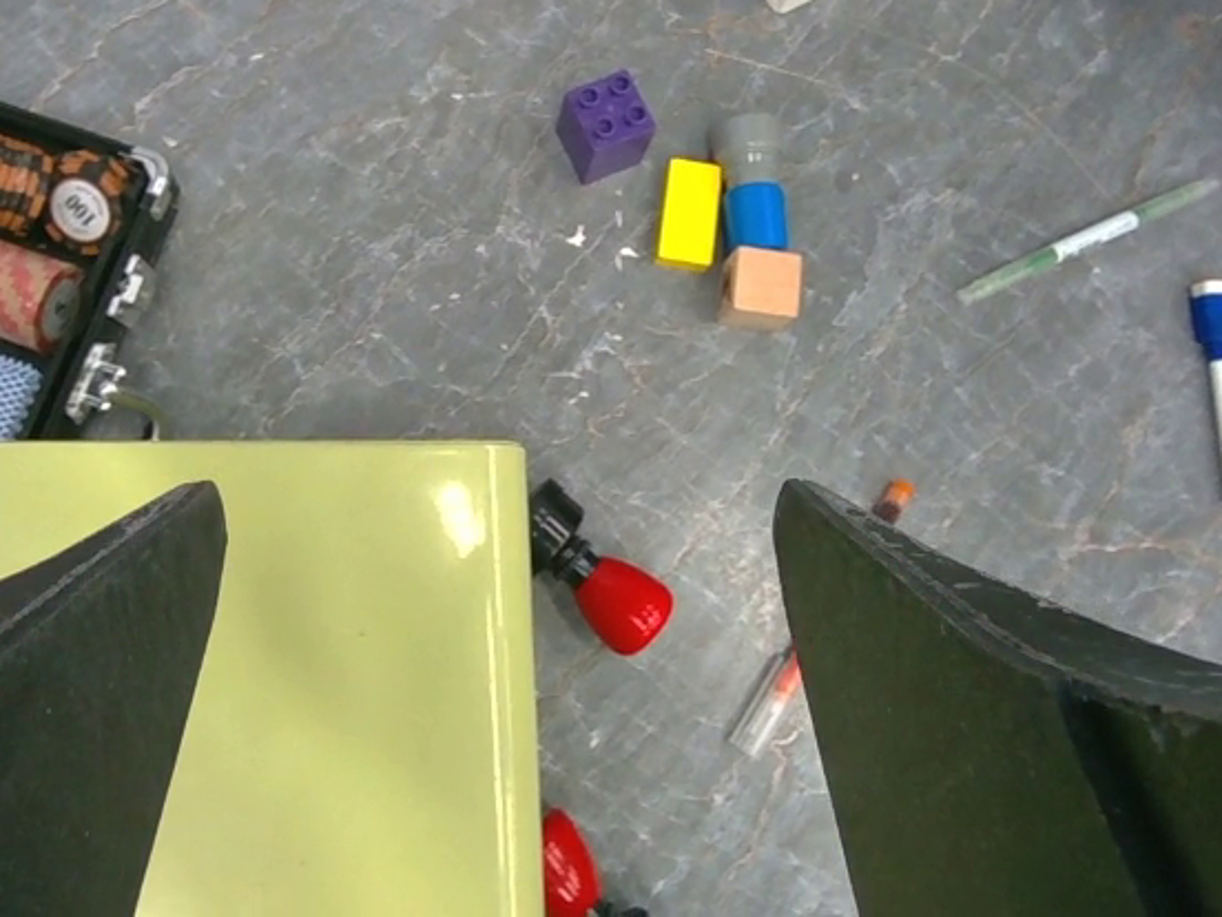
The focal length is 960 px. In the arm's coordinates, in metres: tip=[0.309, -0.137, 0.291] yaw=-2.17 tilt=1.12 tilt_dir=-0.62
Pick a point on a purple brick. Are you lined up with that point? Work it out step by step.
Purple brick: pixel (603, 129)
Where the gripper would land if lowered vertically: (485, 553)
Offset right in the picture ≈ 0.056 m
Offset up in the picture ≈ 0.195 m
Picture right, in the arm's axes = (cos(yaw), sin(yaw)) = (cos(-2.17), sin(-2.17)) = (-0.564, -0.826)
Picture up, in the arm's axes = (-sin(yaw), cos(yaw)) = (0.826, -0.564)
Move = offset right × picture right + offset up × picture up = 0.056 × (-0.564, -0.826) + 0.195 × (0.826, -0.564) = (0.129, -0.156) m
New position = tip + move = (0.309, -0.137) + (0.129, -0.156) = (0.438, -0.293) m
Length of the move = √(0.129² + (-0.156)²) = 0.202 m
Lined up (within 0.02 m)? 0.202 ≥ 0.02, so no
